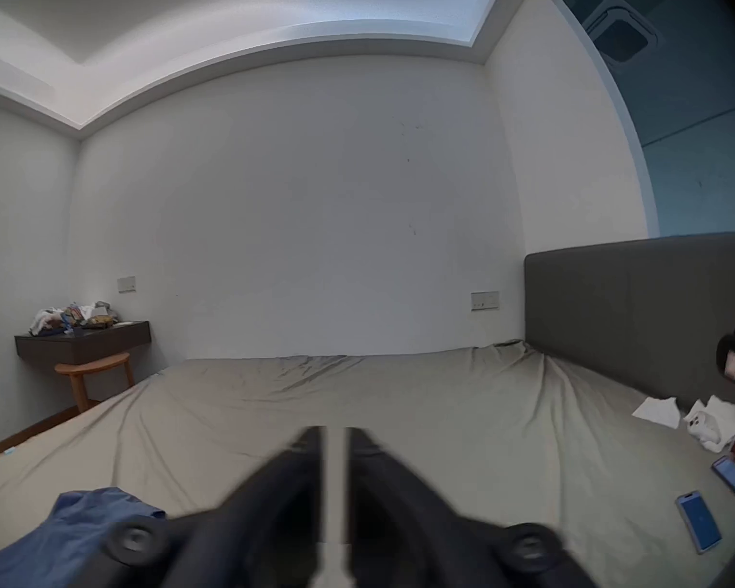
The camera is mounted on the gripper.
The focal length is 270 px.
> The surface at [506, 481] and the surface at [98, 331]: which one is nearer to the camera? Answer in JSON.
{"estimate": "surface at [506, 481]"}
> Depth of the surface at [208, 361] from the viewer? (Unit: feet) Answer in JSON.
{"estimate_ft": 4.3}
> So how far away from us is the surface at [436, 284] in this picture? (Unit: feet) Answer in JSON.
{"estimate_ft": 4.7}
